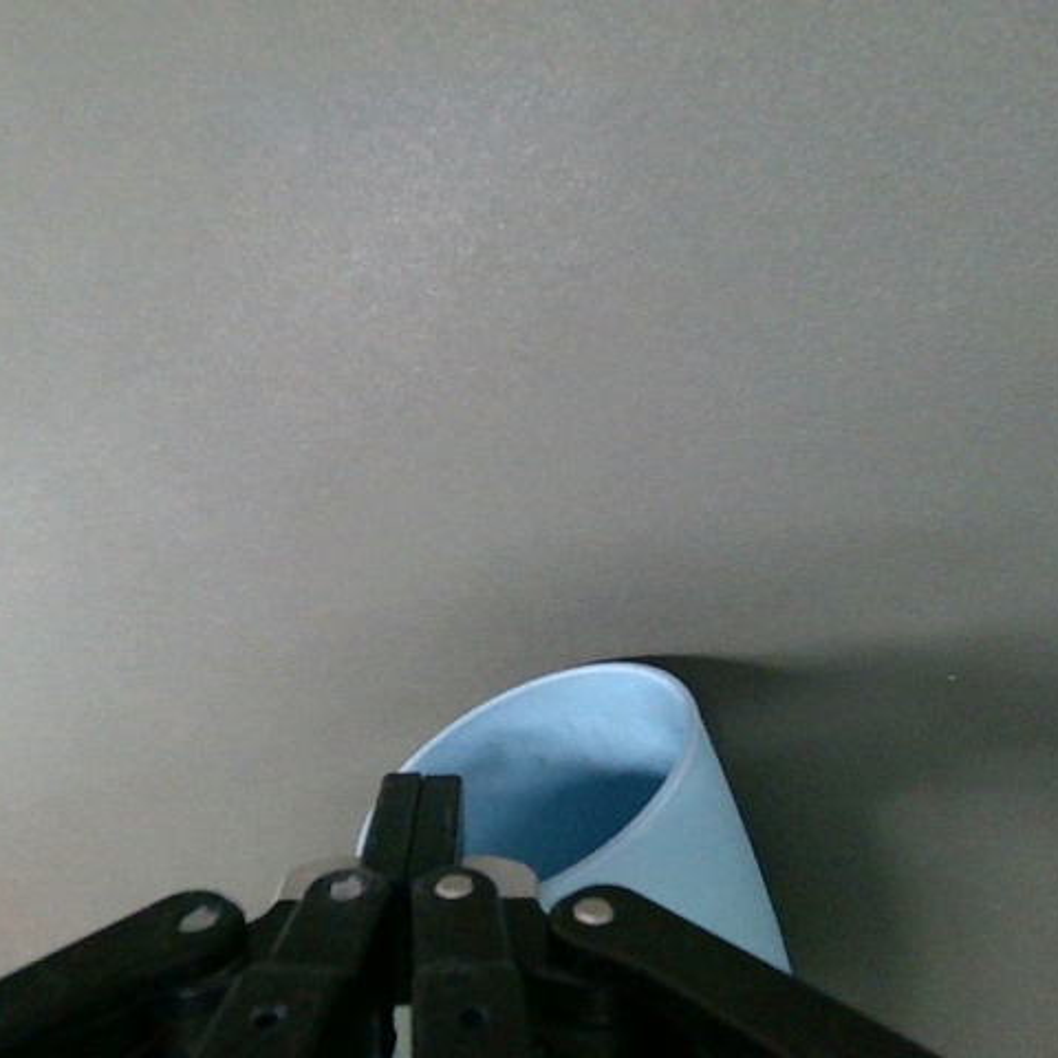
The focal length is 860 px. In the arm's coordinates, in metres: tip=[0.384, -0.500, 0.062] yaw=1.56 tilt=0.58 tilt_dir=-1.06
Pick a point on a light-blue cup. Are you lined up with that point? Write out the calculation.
Light-blue cup: at (591, 770)
Where the gripper would land: (541, 726)
Error right in the picture ~ 0.012 m
Error up in the picture ~ -0.012 m
Picture right, in the arm's axes = (cos(yaw), sin(yaw)) = (cos(1.56), sin(1.56)) = (0.011, 1.000)
Picture up, in the arm's axes = (-sin(yaw), cos(yaw)) = (-1.000, 0.011)
Move = error right * picture right + error up * picture up = 0.012 * (0.011, 1.000) + (-0.012) * (-1.000, 0.011) = (0.012, 0.012) m
Goal = tip + move = (0.384, -0.500) + (0.012, 0.012) = (0.396, -0.488) m
Length of the move = sqrt(0.012**2 + 0.012**2) = 0.017 m
Lined up (within 0.02 m)? 0.017 < 0.02, so yes
